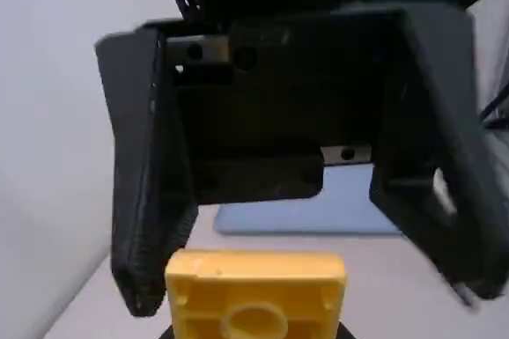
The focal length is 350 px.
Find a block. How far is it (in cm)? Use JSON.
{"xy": [254, 322], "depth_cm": 6.9}
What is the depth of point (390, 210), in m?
0.116
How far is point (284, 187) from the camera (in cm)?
14.0
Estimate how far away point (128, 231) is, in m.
0.065
